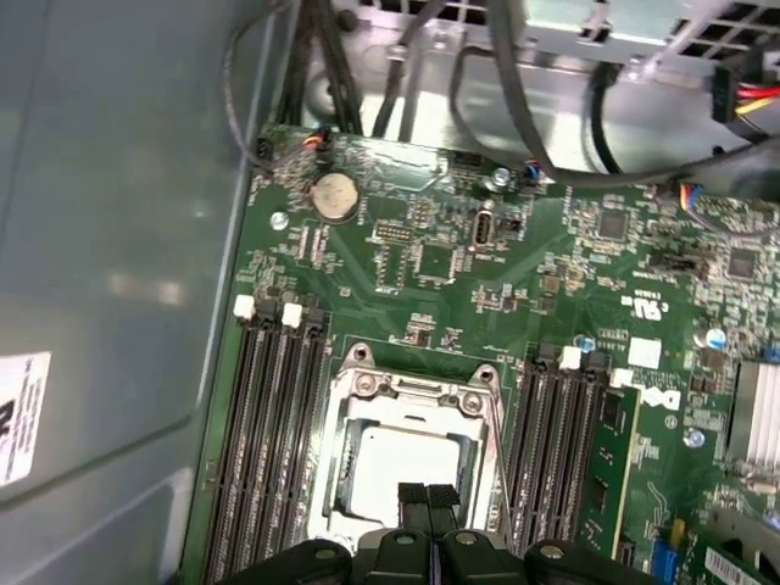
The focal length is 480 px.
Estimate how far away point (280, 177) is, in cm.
21.8
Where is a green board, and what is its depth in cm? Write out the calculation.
Position in the image: (567, 268)
Endpoints: (251, 187), (727, 416)
Apparent span = √((727 − 251)² + (416 − 187)²) = 528 px
True span ≈ 23.3 cm
Depth = focal length × true span / apparent span = 480 × 23.3 / 528 = 21.2 cm
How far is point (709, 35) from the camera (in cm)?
20.4
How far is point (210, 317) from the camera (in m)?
0.207
